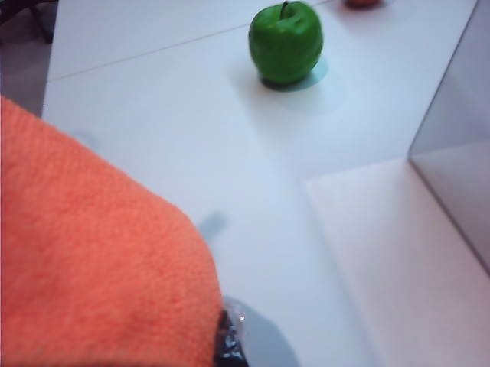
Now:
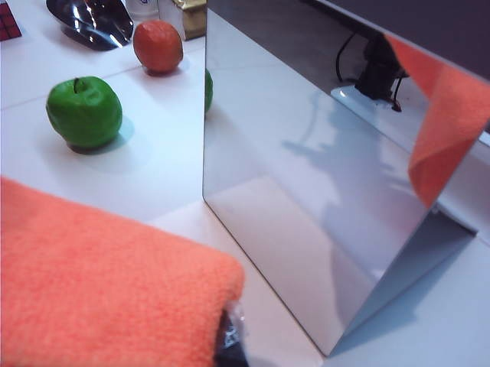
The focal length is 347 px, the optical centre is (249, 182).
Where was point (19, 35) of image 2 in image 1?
out of view
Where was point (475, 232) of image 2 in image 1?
out of view
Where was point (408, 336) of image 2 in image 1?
out of view
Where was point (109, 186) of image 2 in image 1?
[299, 127]
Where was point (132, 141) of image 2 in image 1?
[325, 81]
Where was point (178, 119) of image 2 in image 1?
[379, 60]
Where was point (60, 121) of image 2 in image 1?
[261, 49]
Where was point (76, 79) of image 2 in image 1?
[284, 4]
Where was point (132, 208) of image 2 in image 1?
[322, 154]
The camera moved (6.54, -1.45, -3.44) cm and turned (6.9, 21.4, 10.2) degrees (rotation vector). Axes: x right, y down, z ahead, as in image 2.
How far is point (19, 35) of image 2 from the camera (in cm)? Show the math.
Same point in image 1: out of view, so can't triangulate
Estimated depth ≈ 61.6 cm
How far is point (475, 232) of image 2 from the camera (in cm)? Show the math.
Same point in image 1: out of view, so can't triangulate
Estimated depth ≈ 36.3 cm
